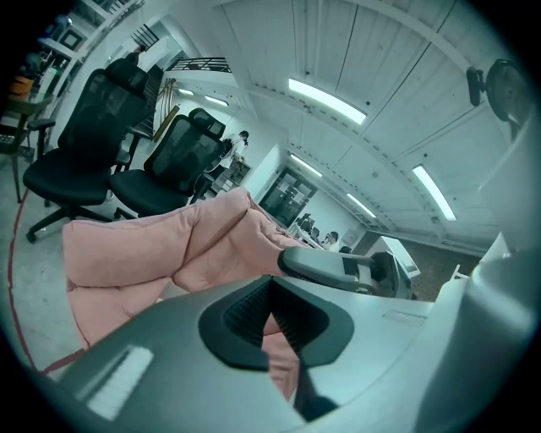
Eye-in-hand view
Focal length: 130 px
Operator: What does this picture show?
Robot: It shows a fisheye view over a gripper toward a pink padded item in an office-like room with black chairs and people in the background.
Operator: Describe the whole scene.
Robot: A wide-angle view shows a bright indoor workspace with a white ceiling and long strip lights. A soft pink padded item lies just beyond the gripper, and black office chairs stand on the left. A few people can be seen in the background.
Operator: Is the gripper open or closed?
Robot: The gripper looks partly open, with a gap between its dark fingertips.
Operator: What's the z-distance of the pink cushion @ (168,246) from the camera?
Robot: 0.36 meters
